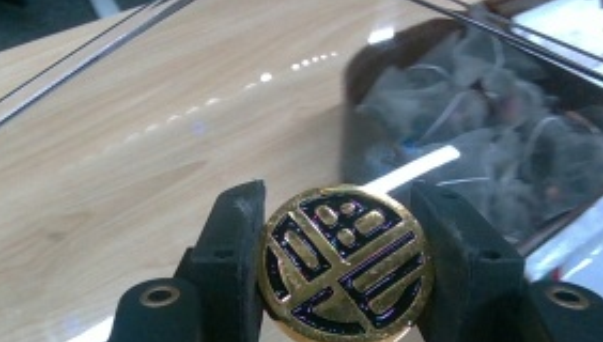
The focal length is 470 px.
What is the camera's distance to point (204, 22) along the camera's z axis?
1.273 ft

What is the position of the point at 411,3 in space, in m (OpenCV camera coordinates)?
(0.092, -0.139, 0.400)

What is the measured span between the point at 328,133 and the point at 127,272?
0.15 meters

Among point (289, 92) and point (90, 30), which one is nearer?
point (289, 92)

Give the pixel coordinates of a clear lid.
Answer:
(161, 131)

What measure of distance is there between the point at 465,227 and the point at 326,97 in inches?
9.67

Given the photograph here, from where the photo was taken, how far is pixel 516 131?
226 mm

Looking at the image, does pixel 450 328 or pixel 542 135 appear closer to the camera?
pixel 450 328

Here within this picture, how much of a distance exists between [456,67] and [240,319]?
223mm

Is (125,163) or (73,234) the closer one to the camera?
(73,234)

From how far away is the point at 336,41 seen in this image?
0.37m

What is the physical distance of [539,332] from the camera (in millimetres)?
64

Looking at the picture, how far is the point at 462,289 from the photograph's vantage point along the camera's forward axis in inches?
2.98

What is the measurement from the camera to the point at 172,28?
0.38 meters

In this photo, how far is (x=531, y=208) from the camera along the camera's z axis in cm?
20.3

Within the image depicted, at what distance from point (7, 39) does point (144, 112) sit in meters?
1.44

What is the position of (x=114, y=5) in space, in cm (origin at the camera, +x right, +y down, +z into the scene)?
(-60.8, -53.6, 153.3)

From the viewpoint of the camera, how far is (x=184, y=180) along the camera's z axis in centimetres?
27.6
